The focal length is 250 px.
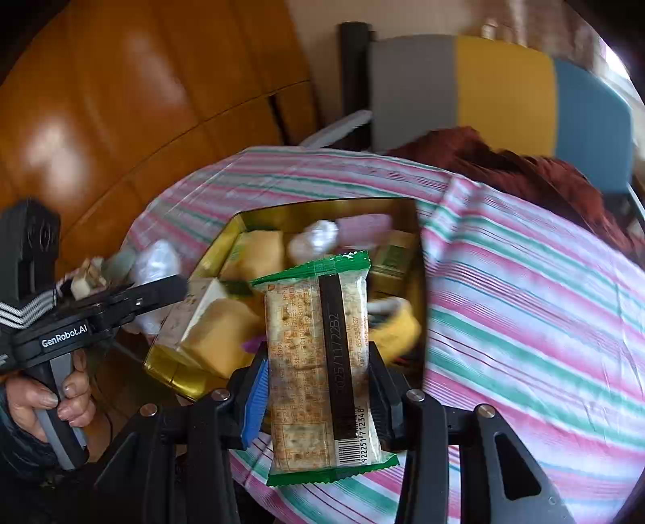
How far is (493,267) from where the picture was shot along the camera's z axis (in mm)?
250

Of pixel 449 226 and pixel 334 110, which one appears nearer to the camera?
pixel 449 226

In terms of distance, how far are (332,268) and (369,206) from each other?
0.738 feet

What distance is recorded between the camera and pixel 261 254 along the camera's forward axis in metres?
0.270

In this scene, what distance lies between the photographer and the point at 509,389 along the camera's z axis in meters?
0.163

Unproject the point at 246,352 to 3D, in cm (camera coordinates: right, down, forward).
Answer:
(-6.6, 6.6, 21.8)

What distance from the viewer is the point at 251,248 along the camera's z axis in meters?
0.282

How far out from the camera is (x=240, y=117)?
3.060ft

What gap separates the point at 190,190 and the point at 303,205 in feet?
1.758

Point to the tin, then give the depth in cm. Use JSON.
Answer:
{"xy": [322, 210], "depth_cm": 33.4}

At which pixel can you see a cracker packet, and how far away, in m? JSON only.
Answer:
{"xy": [318, 362], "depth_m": 0.102}

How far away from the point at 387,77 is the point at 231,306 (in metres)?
1.015

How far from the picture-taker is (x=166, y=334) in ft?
0.738

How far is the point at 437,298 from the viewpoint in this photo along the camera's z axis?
0.246 metres

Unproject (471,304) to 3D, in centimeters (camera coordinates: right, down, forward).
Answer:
(16.6, 2.4, 22.9)

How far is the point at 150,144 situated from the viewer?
678 mm

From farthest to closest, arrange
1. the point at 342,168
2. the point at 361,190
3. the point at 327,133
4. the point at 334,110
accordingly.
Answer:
the point at 334,110 → the point at 327,133 → the point at 342,168 → the point at 361,190

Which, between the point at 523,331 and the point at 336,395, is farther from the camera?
the point at 523,331

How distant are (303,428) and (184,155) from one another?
1066mm
